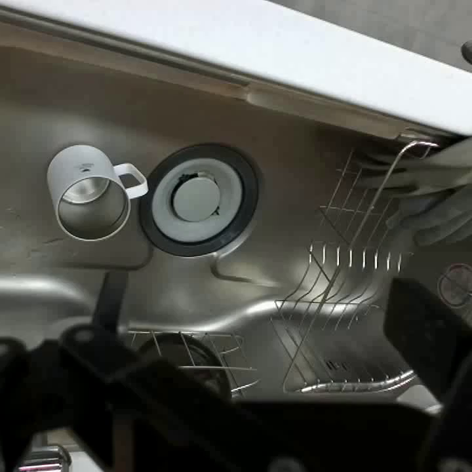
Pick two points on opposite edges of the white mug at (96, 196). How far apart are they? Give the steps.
Real size ≈ 11.7 cm
Endpoints: (49, 164), (127, 218)
Size in the image = √((127 - 49)² + (218 - 164)²) = 95 px
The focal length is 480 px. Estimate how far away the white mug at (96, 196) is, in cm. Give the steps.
Distance from the camera = focal length · real size / size in the image = 480 · 11.7 / 95 = 59.1 cm
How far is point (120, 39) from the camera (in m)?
0.37
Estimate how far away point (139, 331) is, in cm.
74.1
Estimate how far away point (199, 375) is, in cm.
69.3
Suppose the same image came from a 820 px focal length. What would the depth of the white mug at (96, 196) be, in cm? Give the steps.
Distance from the camera = focal length · real size / size in the image = 820 · 11.7 / 95 = 101.0 cm
